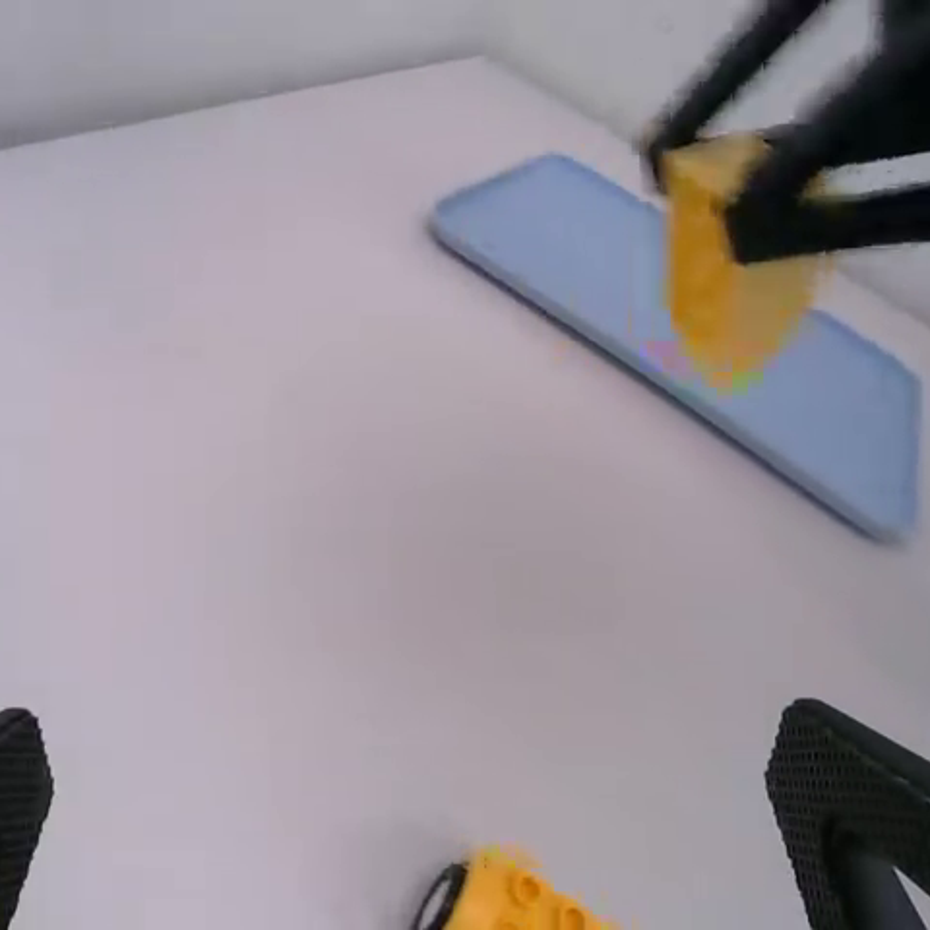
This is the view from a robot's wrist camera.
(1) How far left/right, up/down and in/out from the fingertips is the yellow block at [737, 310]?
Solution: right: 0.071 m; up: 0.032 m; forward: 0.093 m
